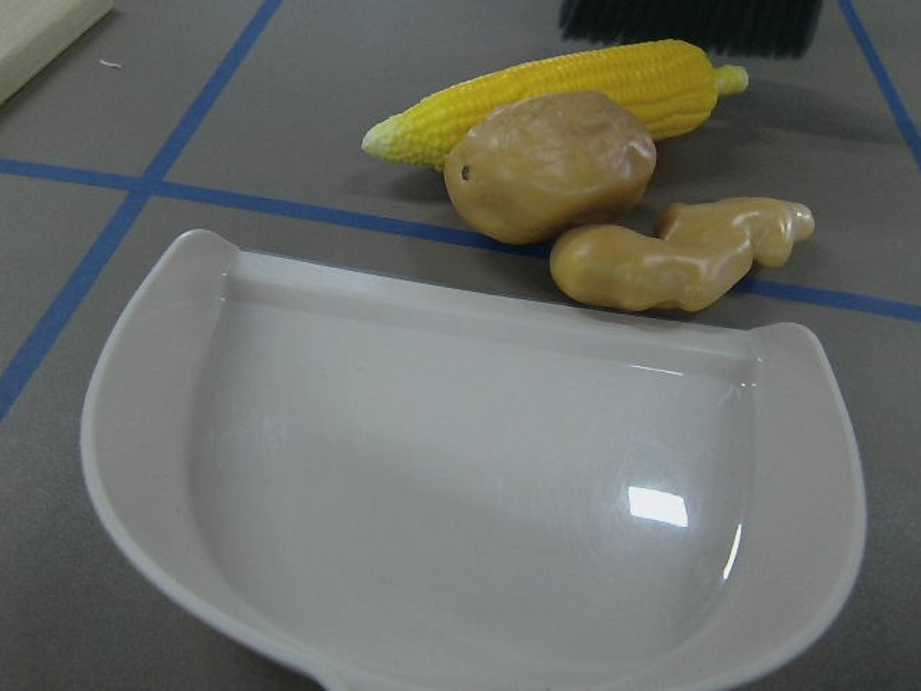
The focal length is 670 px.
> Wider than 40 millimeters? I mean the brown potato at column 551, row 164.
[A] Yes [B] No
[A] Yes
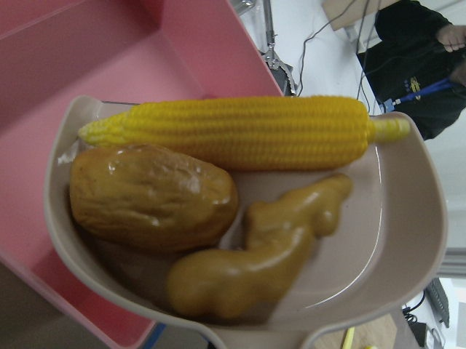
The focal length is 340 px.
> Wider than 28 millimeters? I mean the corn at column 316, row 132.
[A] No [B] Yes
[B] Yes
